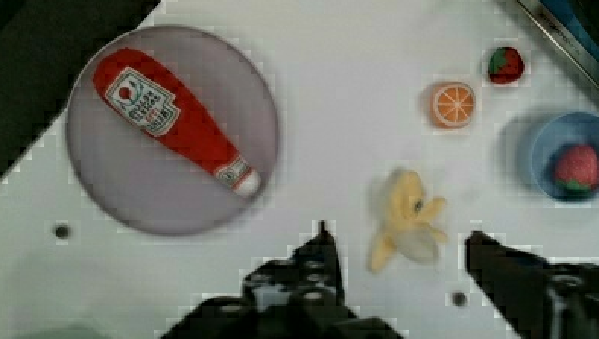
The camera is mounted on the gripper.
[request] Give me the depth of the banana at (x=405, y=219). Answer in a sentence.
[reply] From the lens, the banana at (x=405, y=219) is about 54.2 centimetres away.
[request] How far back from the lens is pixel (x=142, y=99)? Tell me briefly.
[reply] Pixel (x=142, y=99) lies at roughly 50.9 centimetres from the camera.
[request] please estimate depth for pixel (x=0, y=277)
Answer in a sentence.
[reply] Relative to the camera, pixel (x=0, y=277) sits at a depth of 55.6 centimetres.
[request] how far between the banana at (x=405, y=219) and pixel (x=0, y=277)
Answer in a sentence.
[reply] In the real scene, the banana at (x=405, y=219) and pixel (x=0, y=277) are separated by 47.5 centimetres, point to point.
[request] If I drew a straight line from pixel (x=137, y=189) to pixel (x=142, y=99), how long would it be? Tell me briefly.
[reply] The distance separating pixel (x=137, y=189) and pixel (x=142, y=99) is roughly 11.1 centimetres.
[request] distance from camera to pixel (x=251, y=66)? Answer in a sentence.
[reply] In this image, the depth of pixel (x=251, y=66) is roughly 54.9 centimetres.
